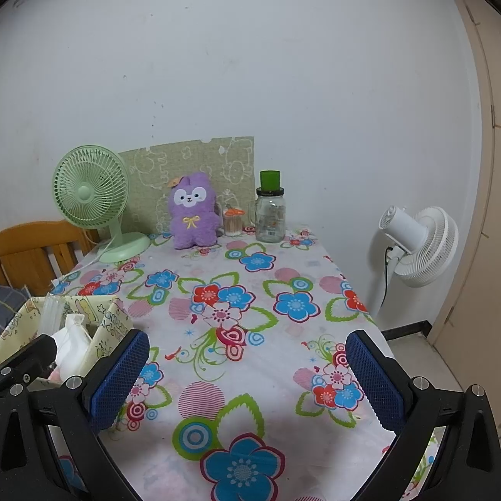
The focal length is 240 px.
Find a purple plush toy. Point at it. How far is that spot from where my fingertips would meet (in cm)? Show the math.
Where the fingertips would meet: pixel (248, 329), depth: about 12.9 cm
Purple plush toy: pixel (194, 225), depth: about 61.0 cm
Forward = object depth - fingertip depth = 61.0 - 12.9 = 48.1 cm
Right of the fingertips: about -14.0 cm
Down from the fingertips: about -13.9 cm
Straight-line distance = sqrt(forward^2 + right^2 + down^2) = sqrt(48.1^2 + (-14.0)^2 + (-13.9)^2) = 52.0 cm
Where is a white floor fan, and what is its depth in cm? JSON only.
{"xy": [425, 239], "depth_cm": 59.6}
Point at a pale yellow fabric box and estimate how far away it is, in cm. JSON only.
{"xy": [89, 305], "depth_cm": 28.4}
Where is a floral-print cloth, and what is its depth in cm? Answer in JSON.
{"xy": [247, 402], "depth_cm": 25.2}
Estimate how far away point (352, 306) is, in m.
0.40
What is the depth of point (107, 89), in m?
0.50
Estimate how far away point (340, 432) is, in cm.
20.2
